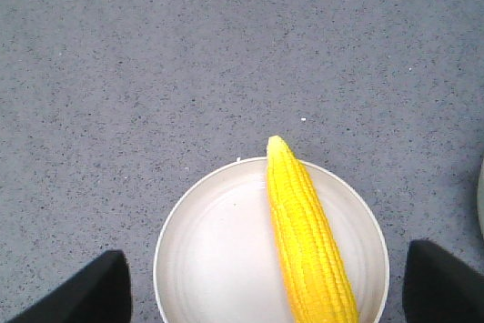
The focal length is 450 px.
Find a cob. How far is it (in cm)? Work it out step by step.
Location: (322, 301)
Edge pixels: (278, 256), (333, 239)
Size in the image = sqrt((333 - 278)^2 + (256 - 239)^2) = 58 px
Physical size: about 4.7 cm
Distance = focal length * physical size / size in the image = 450 * 4.7 / 58 = 36.5 cm
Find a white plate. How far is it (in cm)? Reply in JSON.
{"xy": [220, 295], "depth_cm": 38.3}
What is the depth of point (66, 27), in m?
0.571
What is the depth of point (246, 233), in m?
0.410
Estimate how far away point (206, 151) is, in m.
0.468
